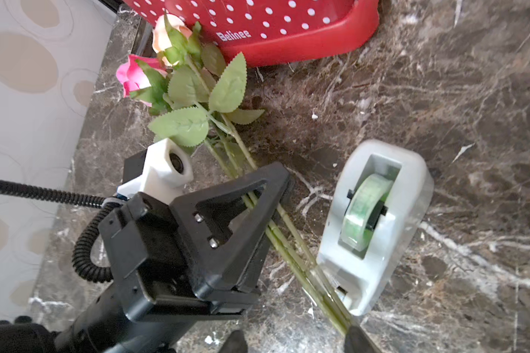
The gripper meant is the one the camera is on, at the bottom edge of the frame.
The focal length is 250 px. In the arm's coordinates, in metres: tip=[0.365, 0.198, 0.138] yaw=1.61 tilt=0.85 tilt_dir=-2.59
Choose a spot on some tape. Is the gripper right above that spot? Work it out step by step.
Tape: at (375, 188)
Spot straight below the gripper: (365, 307)
Error right in the picture ≈ 0.019 m
Error up in the picture ≈ 0.072 m
Picture right, in the arm's axes = (cos(yaw), sin(yaw)) = (cos(1.61), sin(1.61)) = (-0.039, 0.999)
Picture up, in the arm's axes = (-sin(yaw), cos(yaw)) = (-0.999, -0.039)
Move = error right * picture right + error up * picture up = 0.019 * (-0.039, 0.999) + 0.072 * (-0.999, -0.039) = (-0.073, 0.016) m
New position = tip + move = (0.365, 0.198) + (-0.073, 0.016) = (0.292, 0.214) m
Length of the move = sqrt((-0.073)^2 + 0.016^2) = 0.075 m
Lined up (within 0.02 m)? 0.075 >= 0.02, so no
